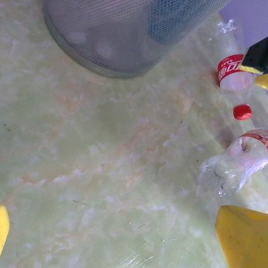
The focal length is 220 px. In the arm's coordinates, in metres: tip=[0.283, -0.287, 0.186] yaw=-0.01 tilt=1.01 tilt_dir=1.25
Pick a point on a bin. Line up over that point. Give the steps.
Bin: pixel (118, 36)
Going straight down, the gripper lands at: (42, 220)
Offset right in the picture ≈ 0.051 m
Offset up in the picture ≈ 0.221 m
Picture right, in the arm's axes = (cos(yaw), sin(yaw)) = (cos(-0.01), sin(-0.01)) = (1.000, -0.010)
Picture up, in the arm's axes = (-sin(yaw), cos(yaw)) = (0.010, 1.000)
Move = offset right × picture right + offset up × picture up = 0.051 × (1.000, -0.010) + 0.221 × (0.010, 1.000) = (0.053, 0.220) m
Target = tip + move = (0.283, -0.287) + (0.053, 0.220) = (0.336, -0.067) m
Distance to move = √(0.053² + 0.220²) = 0.226 m
Already lined up (within 0.02 m)? 0.226 ≥ 0.02, so no
